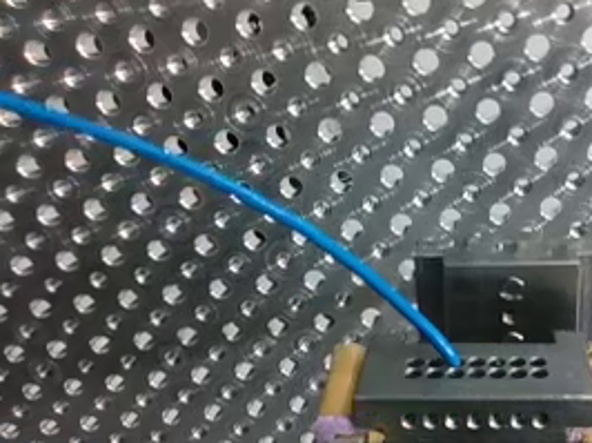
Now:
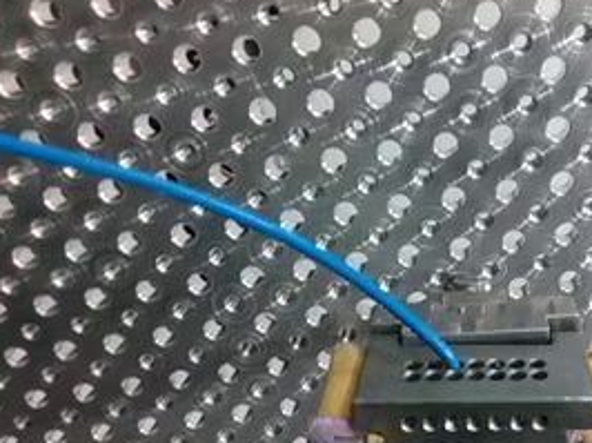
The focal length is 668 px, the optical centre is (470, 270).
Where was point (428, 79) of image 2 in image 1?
[473, 46]
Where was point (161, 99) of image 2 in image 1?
[225, 62]
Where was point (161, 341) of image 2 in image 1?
[216, 294]
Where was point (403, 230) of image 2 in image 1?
[446, 194]
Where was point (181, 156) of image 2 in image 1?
[241, 118]
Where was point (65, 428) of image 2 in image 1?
[124, 375]
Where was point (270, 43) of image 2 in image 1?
[326, 10]
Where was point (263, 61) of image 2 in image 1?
[319, 27]
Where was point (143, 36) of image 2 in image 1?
[211, 3]
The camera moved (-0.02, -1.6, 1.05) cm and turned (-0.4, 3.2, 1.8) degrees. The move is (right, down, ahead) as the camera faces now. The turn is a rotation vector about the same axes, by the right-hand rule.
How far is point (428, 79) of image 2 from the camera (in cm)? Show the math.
Match in image 1: (473, 46)
Lens distortion: small
With the camera's turn undone = (473, 46) rotated by (0.4, -3.2, -1.8) degrees = (428, 41)
Disparity in y = 41 - 79 = -38 px
Pixels from centre = 41 - 270 = -229 px
Depth = (focal length × move down - pixels from centre × move ahead) / disparity = (668 × (-1.6) - (-229) × 1.05) / (-38) = (-1068.8 - (-240.45)) / (-38) = -828.35 / (-38) = 21.8 cm
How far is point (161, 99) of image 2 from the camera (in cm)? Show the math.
Match in image 1: (225, 62)
Lens distortion: small
With the camera's turn undone = (225, 62) rotated by (0.4, -3.2, -1.8) degrees = (174, 61)
Disparity in y = 61 - 99 = -38 px
Pixels from centre = 61 - 270 = -209 px
Depth = (focal length × move down - pixels from centre × move ahead) / disparity = (668 × (-1.6) - (-209) × 1.05) / (-38) = (-1068.8 - (-219.45)) / (-38) = -849.35 / (-38) = 22.4 cm
